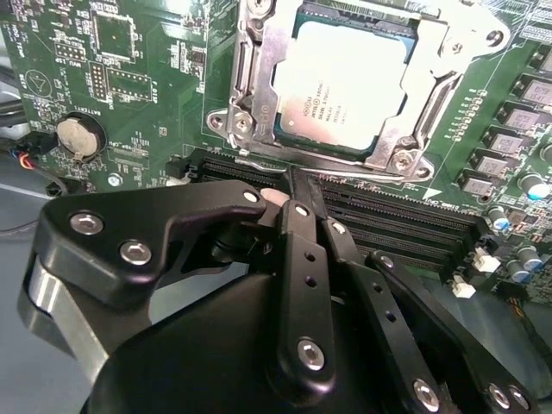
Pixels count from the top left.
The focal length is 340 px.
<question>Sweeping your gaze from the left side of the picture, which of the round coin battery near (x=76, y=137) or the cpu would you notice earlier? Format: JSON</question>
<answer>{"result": "the round coin battery"}</answer>
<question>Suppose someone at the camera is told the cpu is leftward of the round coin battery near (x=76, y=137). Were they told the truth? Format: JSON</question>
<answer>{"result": "no"}</answer>
